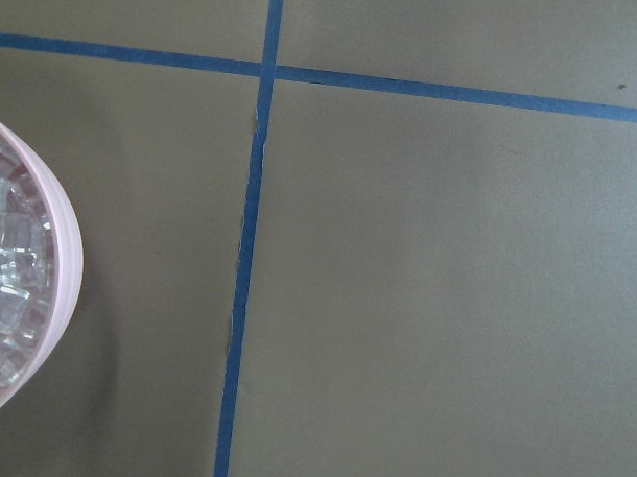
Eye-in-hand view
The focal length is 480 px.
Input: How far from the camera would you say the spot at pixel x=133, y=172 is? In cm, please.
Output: About 34.5 centimeters.
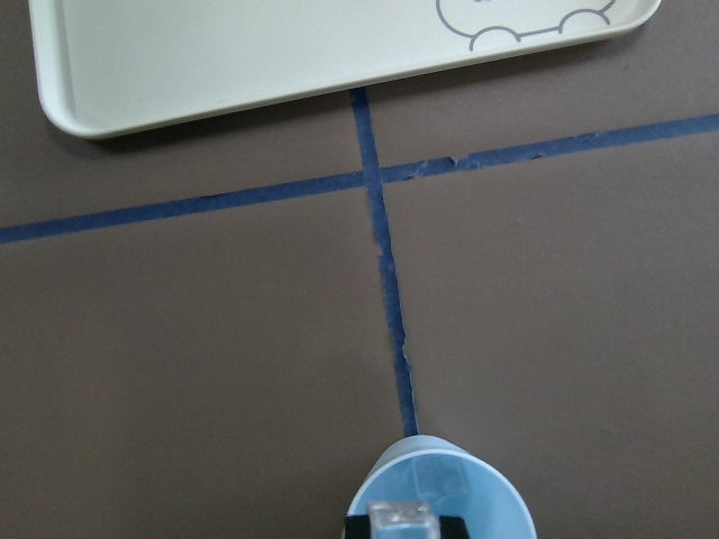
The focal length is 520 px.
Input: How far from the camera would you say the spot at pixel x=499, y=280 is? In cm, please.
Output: About 30.0 centimeters.
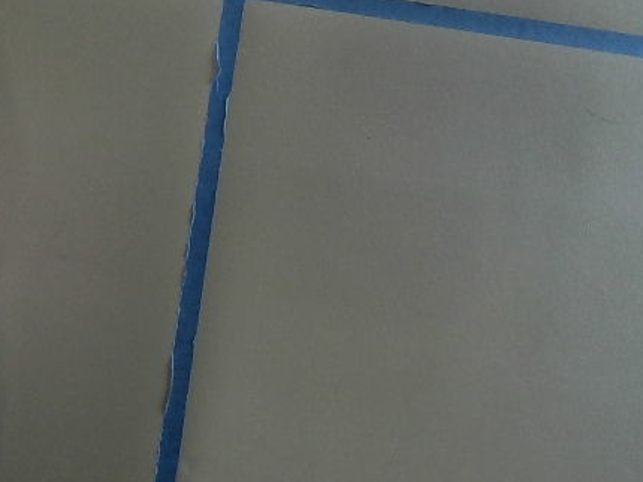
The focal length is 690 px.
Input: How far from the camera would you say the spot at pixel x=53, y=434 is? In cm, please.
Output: About 33.3 centimeters.
